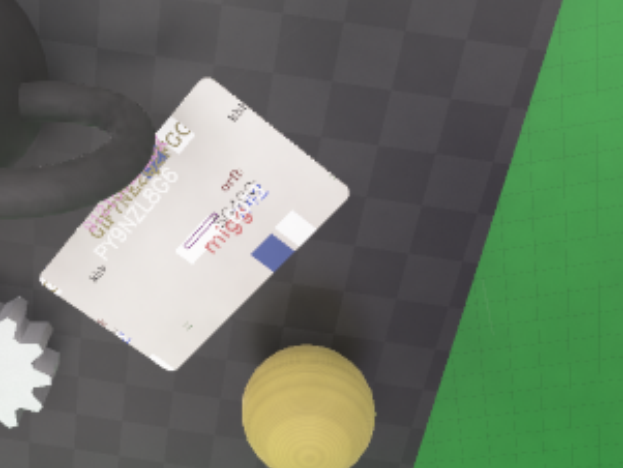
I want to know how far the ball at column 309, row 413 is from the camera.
Depth: 228 mm.
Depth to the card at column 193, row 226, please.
Roughly 239 mm.
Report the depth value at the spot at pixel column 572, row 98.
About 228 mm from the camera.
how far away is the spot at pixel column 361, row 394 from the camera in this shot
It's 237 mm away.
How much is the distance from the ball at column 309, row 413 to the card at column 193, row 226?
Approximately 63 mm.
